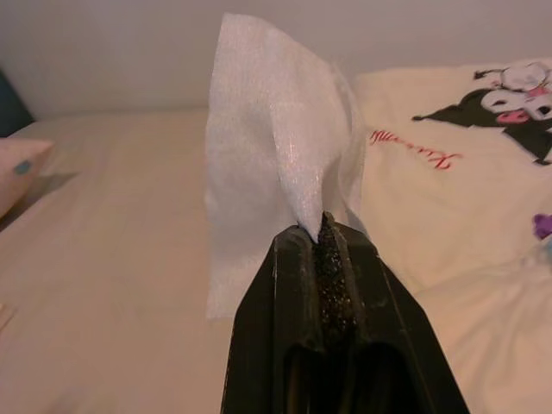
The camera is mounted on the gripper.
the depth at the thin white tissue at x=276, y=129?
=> 0.104 meters.
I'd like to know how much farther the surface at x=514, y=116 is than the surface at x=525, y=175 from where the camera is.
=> 0.092 meters.
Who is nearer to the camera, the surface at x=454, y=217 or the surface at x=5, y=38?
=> The surface at x=454, y=217.
